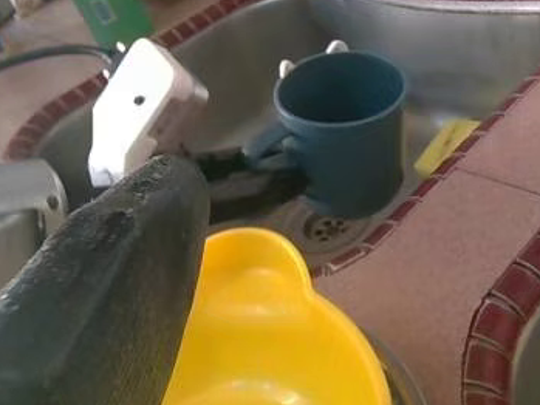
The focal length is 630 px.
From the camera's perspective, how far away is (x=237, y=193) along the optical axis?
36.2 cm

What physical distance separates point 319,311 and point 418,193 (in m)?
0.147

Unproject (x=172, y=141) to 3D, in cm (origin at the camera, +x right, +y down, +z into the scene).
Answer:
(-4.7, -3.1, 31.6)

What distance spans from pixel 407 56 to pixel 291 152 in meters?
0.253

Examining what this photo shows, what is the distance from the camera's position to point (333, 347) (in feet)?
0.620

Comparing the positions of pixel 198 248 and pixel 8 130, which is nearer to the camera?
pixel 198 248

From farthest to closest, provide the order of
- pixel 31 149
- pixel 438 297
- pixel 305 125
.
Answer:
1. pixel 31 149
2. pixel 305 125
3. pixel 438 297

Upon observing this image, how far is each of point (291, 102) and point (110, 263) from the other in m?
0.335

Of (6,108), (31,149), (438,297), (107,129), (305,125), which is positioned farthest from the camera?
(6,108)

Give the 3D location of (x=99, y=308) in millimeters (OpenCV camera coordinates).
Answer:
(-17, 11, 67)

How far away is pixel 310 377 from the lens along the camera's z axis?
20.2cm

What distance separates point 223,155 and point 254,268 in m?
0.162

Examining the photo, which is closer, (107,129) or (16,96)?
(107,129)

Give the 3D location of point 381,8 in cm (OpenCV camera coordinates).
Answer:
(10.4, -18.2, 56.0)

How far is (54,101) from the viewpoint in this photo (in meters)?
0.619

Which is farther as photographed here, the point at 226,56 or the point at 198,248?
the point at 226,56

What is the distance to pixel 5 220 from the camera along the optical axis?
0.293 m

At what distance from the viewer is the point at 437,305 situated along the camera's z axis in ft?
0.850

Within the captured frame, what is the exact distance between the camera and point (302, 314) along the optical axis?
7.97 inches

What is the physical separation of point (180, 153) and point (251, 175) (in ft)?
0.187

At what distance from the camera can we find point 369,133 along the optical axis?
362 mm

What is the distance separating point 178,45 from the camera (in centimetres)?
65.6

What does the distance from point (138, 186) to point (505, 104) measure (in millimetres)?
309
